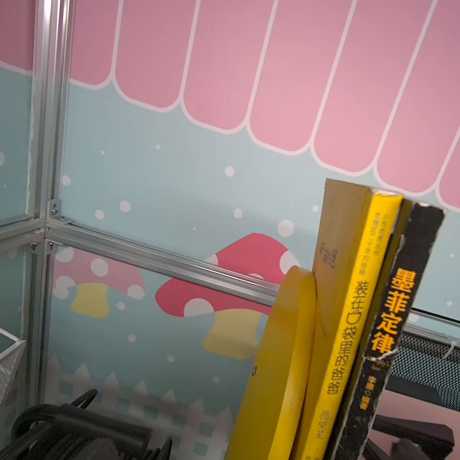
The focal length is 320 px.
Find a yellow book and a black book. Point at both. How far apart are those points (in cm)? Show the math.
Yellow book: pixel (361, 210), depth ≈ 15.1 cm
Black book: pixel (418, 222), depth ≈ 13.8 cm
Difference across the image ≈ 2.1 cm
Depth difference = 15.1 − 13.8 = 1.3 cm
Total distance = √(difference across the image² + depth difference²) = √(2.1² + 1.3²) = 2.5 cm
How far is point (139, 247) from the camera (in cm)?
55.0
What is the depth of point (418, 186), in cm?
51.4
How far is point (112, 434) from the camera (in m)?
0.349
